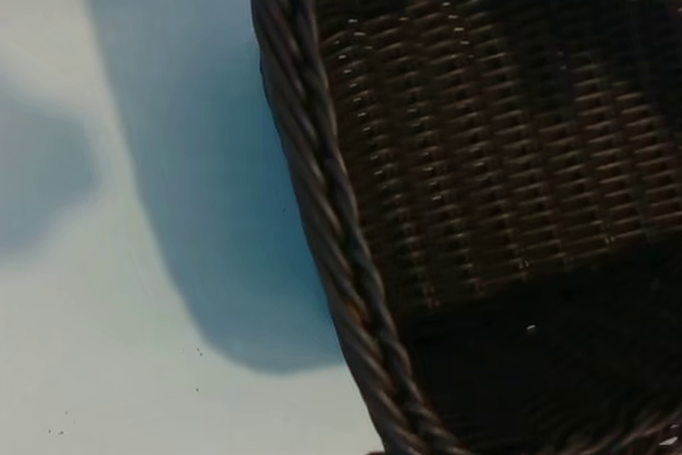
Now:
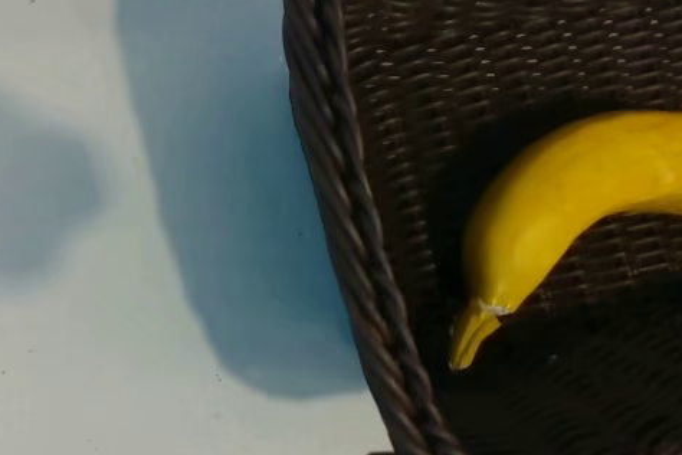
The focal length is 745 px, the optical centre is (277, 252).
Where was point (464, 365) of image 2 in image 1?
moved
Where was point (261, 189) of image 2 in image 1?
[235, 166]
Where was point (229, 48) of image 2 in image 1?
[198, 22]
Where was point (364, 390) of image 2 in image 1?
[343, 366]
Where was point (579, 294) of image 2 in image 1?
[557, 263]
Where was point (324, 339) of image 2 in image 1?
[303, 315]
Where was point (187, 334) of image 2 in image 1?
[165, 315]
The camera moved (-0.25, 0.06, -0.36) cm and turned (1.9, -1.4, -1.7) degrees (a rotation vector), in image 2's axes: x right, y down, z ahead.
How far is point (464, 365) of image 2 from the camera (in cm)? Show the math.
Match in image 1: it moved, so can't triangulate
Estimated depth: about 30.9 cm
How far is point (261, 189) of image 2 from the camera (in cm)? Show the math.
Match in image 1: (235, 166)
Lens distortion: small
With the camera's turn undone = (235, 166) rotated by (-1.9, 1.4, 1.7) degrees = (256, 190)
Shift in x = 256 - 261 = -5 px, too small to triangulate
Estimated depth: about 32.7 cm
